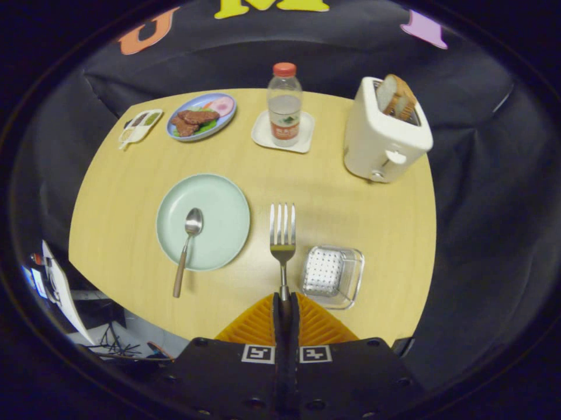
the point at (259,120) range from camera = 41.1 cm
the point at (281,178) range from camera = 37.0 cm
the wooden-handled spoon seen at (186,248) range from camera = 30.4 cm
